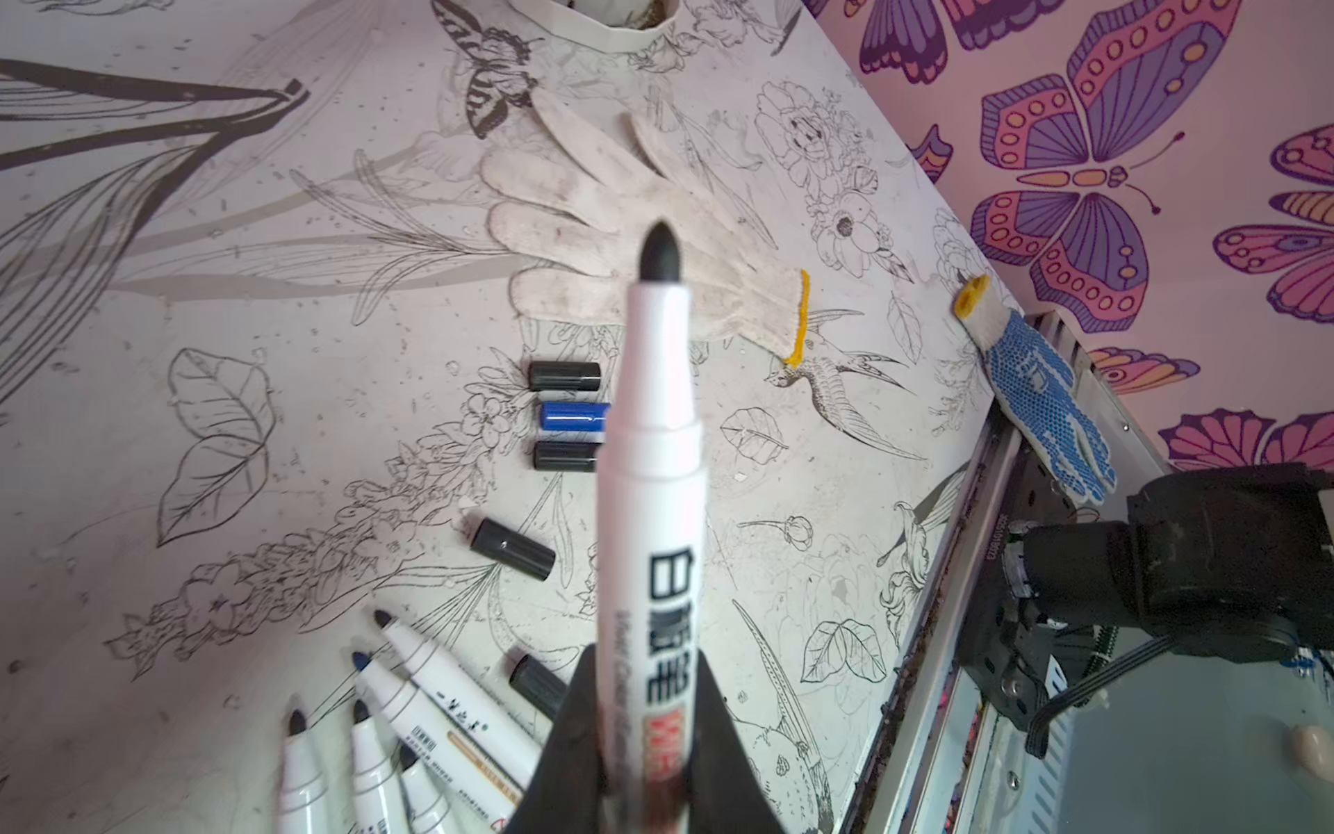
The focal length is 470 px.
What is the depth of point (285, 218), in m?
0.20
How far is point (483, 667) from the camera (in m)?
0.19
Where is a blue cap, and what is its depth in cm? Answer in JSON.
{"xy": [563, 415], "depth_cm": 22.1}
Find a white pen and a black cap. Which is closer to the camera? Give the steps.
White pen: at (650, 797), depth ≈ 6.0 cm
Black cap: at (497, 543), depth ≈ 19.2 cm
Comparison: 6.0 < 19.2
Closer to the camera: white pen
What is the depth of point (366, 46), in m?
0.24
